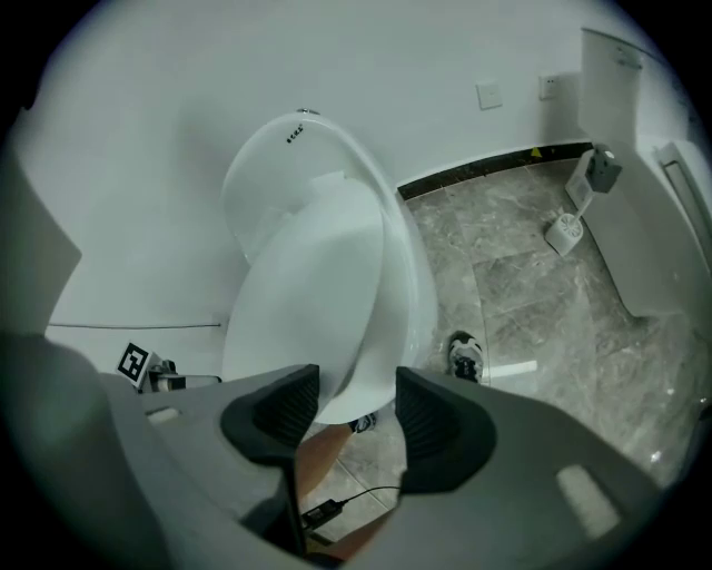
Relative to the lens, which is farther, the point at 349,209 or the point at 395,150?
the point at 395,150

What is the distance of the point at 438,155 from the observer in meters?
0.526

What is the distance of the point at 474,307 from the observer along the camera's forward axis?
495 millimetres

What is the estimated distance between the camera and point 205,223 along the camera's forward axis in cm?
67.1

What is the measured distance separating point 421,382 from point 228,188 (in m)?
0.510

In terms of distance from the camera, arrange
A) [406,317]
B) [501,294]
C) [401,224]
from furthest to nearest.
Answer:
[501,294]
[401,224]
[406,317]

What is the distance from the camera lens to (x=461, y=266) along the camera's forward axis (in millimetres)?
553

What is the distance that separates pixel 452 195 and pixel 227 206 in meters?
0.828

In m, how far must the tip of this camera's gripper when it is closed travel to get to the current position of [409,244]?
0.192

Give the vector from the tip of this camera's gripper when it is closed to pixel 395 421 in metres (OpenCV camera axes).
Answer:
(0.150, 0.460, 0.411)

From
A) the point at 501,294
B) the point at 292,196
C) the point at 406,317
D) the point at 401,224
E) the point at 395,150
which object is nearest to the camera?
the point at 406,317

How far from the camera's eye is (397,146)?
20.09 inches

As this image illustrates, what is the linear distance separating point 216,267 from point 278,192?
644mm

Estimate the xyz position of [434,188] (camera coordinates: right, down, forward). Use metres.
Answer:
(0.356, -0.438, 0.677)

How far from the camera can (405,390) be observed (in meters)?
0.086

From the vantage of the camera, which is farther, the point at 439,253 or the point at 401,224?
the point at 439,253

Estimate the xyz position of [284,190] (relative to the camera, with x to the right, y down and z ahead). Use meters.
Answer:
(-0.176, -0.224, 0.359)

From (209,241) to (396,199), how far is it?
3.046 feet

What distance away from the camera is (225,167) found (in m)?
0.511

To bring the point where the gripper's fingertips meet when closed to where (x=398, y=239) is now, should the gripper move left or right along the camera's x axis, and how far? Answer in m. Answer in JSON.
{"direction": "right", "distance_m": 0.068}

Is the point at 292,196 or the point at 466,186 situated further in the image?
the point at 466,186

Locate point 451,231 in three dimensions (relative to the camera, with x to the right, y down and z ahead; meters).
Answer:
(0.374, -0.210, 0.605)

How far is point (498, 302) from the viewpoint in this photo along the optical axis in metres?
0.455

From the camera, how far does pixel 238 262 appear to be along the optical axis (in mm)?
821

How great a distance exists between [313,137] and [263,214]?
232mm

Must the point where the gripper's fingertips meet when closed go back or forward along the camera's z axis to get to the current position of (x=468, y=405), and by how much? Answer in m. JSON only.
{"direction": "back", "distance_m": 0.056}

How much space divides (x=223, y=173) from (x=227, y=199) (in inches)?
16.19
